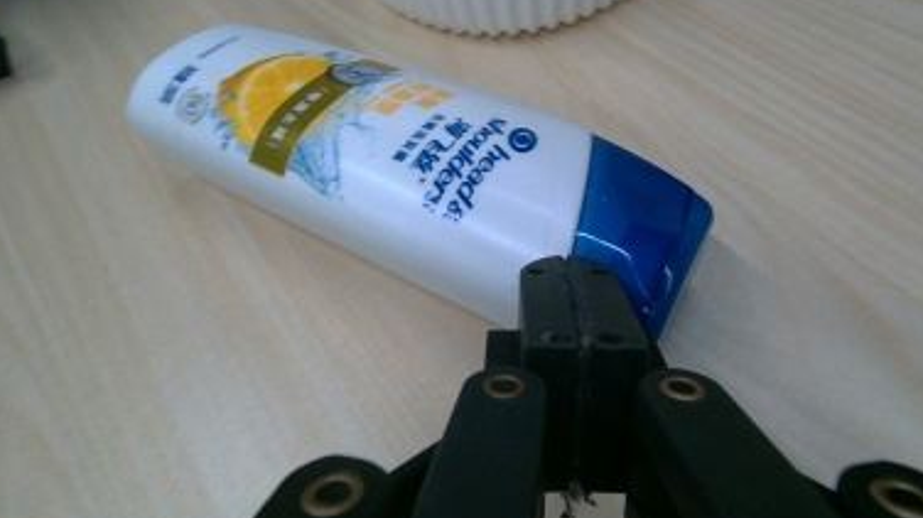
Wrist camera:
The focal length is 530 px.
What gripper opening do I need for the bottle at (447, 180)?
5.1 cm
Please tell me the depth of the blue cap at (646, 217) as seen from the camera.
11.5 cm
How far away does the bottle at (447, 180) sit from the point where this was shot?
12.4 cm
